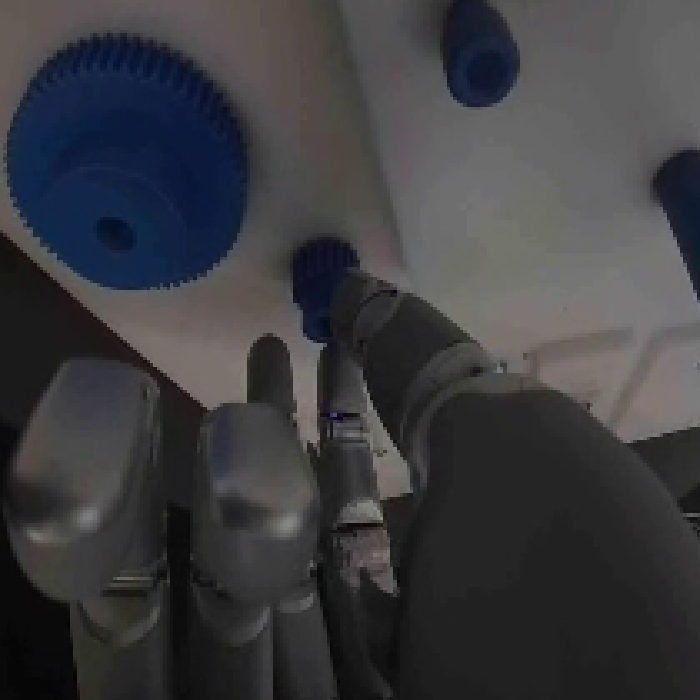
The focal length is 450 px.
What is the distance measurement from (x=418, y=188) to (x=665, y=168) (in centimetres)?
6.7

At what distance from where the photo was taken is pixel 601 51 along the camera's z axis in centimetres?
7.9

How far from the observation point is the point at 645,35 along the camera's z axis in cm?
7.5

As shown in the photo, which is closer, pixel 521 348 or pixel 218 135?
pixel 218 135

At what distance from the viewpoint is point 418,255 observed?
0.130 m

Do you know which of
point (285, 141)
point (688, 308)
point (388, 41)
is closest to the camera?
point (388, 41)

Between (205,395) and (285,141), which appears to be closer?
(285,141)

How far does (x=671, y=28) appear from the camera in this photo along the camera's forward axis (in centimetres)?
7.2

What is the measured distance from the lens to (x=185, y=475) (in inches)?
11.18

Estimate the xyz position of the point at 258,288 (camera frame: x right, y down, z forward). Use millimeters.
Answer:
(-32, -17, 155)

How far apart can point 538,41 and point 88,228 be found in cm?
10.4

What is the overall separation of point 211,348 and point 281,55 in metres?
0.106

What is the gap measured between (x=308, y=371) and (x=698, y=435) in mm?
359

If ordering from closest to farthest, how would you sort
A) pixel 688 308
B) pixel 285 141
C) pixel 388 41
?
1. pixel 388 41
2. pixel 285 141
3. pixel 688 308

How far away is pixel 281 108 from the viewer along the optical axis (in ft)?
0.346

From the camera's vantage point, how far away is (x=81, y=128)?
88 mm

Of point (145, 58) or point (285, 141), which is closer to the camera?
point (145, 58)

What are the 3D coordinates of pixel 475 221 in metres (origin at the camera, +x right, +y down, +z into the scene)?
(0.034, -0.029, 0.119)

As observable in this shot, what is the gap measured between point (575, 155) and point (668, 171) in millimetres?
28

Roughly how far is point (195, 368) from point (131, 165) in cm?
10.7

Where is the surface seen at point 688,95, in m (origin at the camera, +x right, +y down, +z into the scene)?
(0.078, -0.053, 0.083)

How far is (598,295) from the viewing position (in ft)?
0.545

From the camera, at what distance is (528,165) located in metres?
0.104
